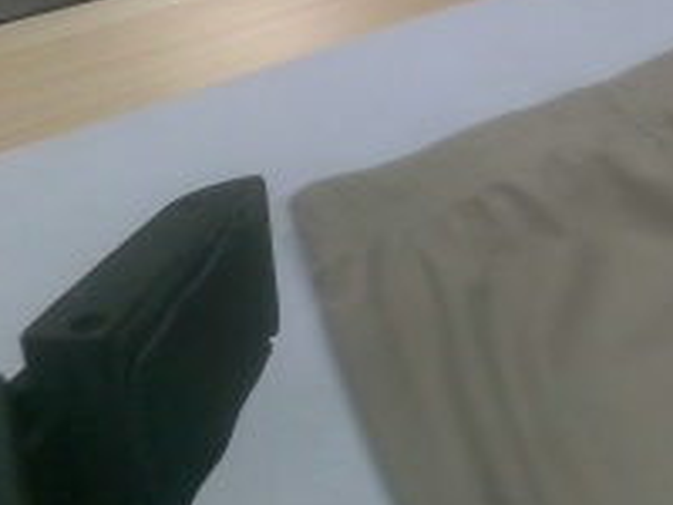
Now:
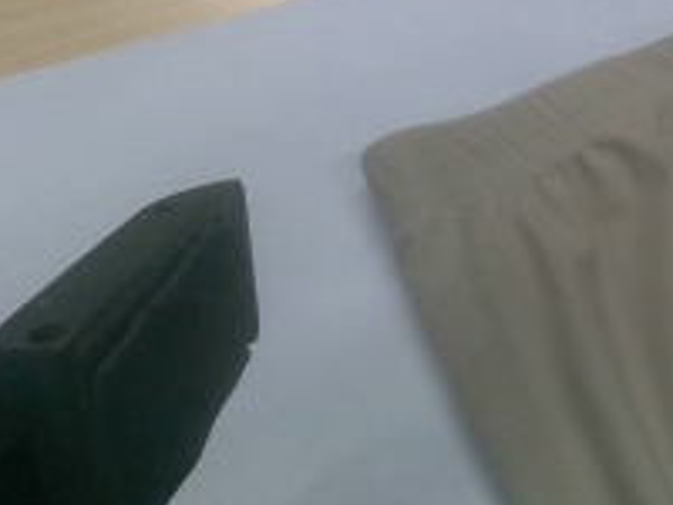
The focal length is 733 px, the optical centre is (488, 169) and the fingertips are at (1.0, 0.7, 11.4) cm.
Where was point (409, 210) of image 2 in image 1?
[327, 248]
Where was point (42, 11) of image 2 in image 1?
[2, 95]
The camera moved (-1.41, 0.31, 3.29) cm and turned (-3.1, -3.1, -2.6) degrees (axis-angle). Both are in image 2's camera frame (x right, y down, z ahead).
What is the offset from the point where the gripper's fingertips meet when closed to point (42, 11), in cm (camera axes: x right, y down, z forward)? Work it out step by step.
Same point in image 1: (2, 95)
Lens distortion: small
Corrected for the turn = (2, 95) rotated by (3.1, 3.1, 2.6) degrees = (58, 37)
Shift in y = 37 - 11 = 26 px
Pixels from centre = 37 - 169 = -132 px
Depth = (focal length * move down - pixels from centre * move ahead) / shift = (733 * 0.31 - (-132) * 3.29) / 26 = (227.23 - (-434.28)) / 26 = 661.51 / 26 = 25.4 cm
Right of the camera = (x - centre x) * depth / focal length = (42 - 488) * 25.4 / 733 = -15.5 cm
Down from the camera = (y - centre y) * depth / focal length = (11 - 169) * 25.4 / 733 = -5.5 cm
Offset = (right, down, depth) - fingertips = (-15.5, -5.5, 25.4) - (1.0, 0.7, 11.4) = (-16.5, -6.2, 14.0) cm
Would closing now pinch that exact spot? no
